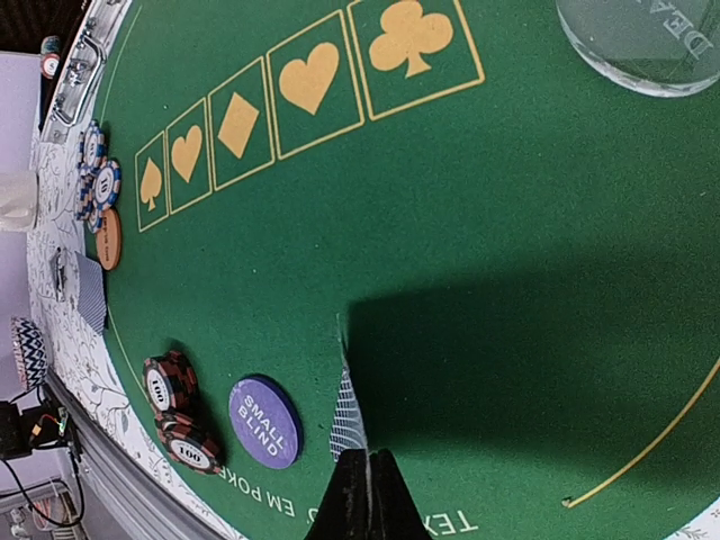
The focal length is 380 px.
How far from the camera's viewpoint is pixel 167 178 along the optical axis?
20.3 cm

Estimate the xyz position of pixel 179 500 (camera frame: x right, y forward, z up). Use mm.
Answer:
(-145, 244, -185)

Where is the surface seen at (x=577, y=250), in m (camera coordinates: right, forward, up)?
(0.061, 0.096, 0.005)

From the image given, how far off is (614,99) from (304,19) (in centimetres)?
12.7

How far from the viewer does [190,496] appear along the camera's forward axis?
0.757ft

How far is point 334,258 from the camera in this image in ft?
0.462

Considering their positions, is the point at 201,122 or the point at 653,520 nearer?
the point at 653,520

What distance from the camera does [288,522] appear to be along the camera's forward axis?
17.0 centimetres

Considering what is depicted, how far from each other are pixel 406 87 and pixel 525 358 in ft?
0.315

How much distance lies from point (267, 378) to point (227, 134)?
11.7 cm

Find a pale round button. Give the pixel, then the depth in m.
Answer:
(641, 46), 0.076 m

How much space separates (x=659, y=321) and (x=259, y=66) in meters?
0.185

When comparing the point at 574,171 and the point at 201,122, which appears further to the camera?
the point at 201,122

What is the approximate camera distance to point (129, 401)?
0.263m

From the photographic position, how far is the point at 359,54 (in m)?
0.129

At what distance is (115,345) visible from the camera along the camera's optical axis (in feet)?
0.876

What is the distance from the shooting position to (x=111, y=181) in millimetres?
241
